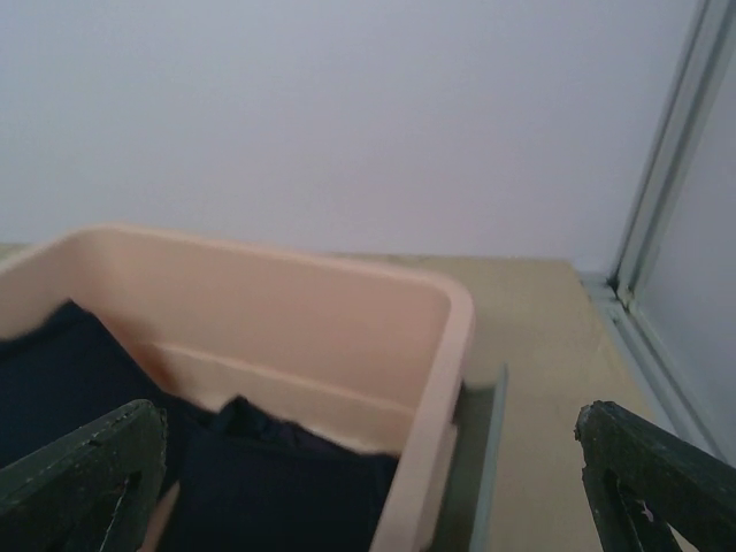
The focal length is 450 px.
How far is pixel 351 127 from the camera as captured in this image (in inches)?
19.21

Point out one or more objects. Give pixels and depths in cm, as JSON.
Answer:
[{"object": "rigid pink plastic tub", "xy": [454, 334], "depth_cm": 21.4}, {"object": "navy fabric", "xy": [288, 483], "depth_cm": 27.4}]

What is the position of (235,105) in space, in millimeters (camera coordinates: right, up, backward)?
(-144, 183, -486)

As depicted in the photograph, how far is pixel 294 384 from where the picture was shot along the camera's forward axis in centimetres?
33.0

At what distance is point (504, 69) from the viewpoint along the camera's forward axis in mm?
443

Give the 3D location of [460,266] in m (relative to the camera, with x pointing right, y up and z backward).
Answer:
(0.111, 0.009, -0.541)

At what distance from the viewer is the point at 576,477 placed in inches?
12.04

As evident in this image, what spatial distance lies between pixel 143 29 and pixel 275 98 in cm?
14.6

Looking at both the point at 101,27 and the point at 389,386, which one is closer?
the point at 389,386

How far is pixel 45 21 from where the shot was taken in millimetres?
457

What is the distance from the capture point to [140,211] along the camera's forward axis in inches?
22.42

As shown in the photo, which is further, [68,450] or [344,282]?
[344,282]

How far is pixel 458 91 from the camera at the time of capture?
0.46 meters

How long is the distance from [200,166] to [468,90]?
0.31 metres

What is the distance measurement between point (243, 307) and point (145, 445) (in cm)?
23.3

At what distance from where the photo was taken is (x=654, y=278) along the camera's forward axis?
0.49 meters

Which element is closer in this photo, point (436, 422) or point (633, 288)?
point (436, 422)

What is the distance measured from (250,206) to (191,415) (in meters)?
0.29
